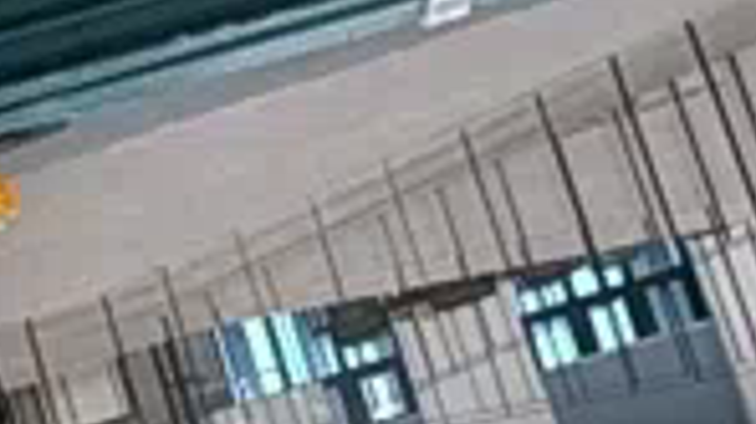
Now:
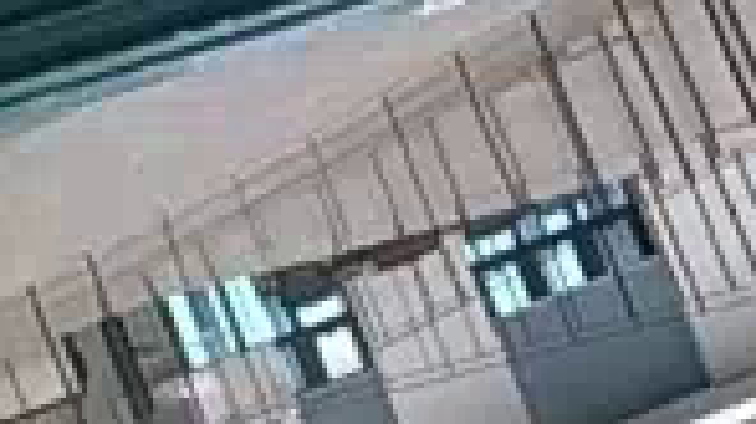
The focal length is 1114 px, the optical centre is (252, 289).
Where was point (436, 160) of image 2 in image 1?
[503, 199]
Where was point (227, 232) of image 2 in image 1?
[298, 257]
